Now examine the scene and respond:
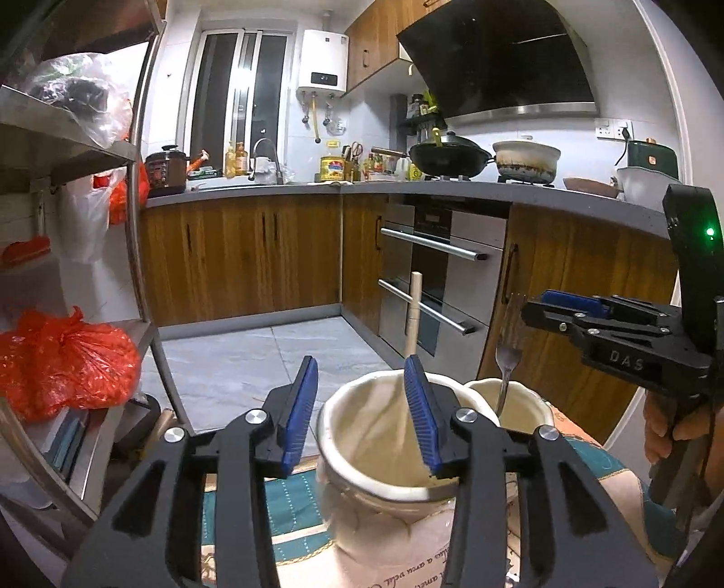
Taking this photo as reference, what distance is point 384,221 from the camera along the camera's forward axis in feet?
3.668

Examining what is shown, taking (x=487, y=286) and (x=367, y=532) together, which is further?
(x=487, y=286)

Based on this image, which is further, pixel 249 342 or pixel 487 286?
pixel 249 342

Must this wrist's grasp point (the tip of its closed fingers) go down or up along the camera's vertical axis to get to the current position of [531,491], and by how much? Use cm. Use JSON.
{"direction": "down", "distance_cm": 2.2}

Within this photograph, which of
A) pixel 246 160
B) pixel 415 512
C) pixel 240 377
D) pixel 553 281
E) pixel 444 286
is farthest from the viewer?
pixel 246 160

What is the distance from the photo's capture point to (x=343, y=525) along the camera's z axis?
0.315ft

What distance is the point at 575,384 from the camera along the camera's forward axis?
17.60 inches

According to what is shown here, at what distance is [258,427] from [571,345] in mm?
620

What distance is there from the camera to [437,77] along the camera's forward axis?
3.466 ft

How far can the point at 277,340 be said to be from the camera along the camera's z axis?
1.431 meters

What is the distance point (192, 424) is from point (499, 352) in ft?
3.351

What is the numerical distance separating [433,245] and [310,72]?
164.7 centimetres

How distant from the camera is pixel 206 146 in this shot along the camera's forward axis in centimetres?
159.7

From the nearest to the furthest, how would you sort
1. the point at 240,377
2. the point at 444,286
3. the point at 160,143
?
1. the point at 444,286
2. the point at 240,377
3. the point at 160,143

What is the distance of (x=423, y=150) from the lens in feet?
3.323

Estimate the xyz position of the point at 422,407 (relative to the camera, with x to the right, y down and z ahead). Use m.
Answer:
(0.023, 0.039, 0.092)

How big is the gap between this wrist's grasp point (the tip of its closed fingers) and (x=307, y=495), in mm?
146

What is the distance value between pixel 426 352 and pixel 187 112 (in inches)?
86.49

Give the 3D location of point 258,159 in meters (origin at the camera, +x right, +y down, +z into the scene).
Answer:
(-0.683, -0.934, 1.649)

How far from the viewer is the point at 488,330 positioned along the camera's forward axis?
69.0 cm

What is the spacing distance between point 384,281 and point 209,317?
3.212 feet

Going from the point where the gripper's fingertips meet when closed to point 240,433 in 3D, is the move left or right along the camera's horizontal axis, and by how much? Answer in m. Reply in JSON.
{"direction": "left", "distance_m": 0.036}

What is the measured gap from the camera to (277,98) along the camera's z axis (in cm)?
169.0

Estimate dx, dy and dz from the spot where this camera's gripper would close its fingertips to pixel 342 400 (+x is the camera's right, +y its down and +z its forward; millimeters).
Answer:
(-8, 16, 0)

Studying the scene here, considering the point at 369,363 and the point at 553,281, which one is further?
the point at 369,363

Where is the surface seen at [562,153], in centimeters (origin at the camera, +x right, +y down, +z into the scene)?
(84.0, -59.1, 80.4)

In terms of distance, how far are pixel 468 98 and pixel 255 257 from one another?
1.378 metres
